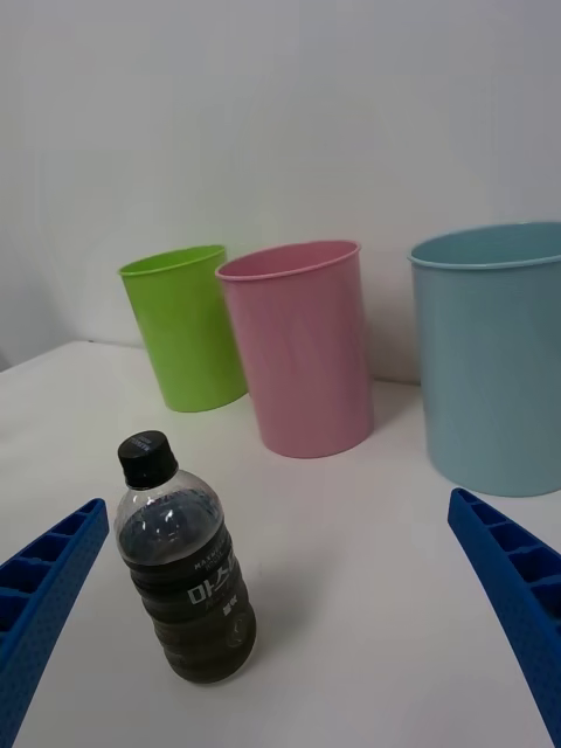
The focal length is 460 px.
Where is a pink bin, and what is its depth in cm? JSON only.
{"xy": [299, 346], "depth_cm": 47.4}
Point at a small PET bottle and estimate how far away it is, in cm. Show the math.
Pixel: (184, 563)
Edges: (130, 572), (232, 541)
Size in pixels = √((232 - 130)² + (572 - 541)²) = 107 px
Physical size ≈ 6.5 cm
Depth = focal length × physical size / size in pixels = 460 × 6.5 / 107 = 27.9 cm
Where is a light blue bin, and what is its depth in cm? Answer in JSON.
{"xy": [497, 357], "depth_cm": 37.0}
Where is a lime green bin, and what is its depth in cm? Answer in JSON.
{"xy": [184, 327], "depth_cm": 63.7}
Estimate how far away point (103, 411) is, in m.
0.755
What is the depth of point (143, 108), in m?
0.717
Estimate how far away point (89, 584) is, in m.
0.419
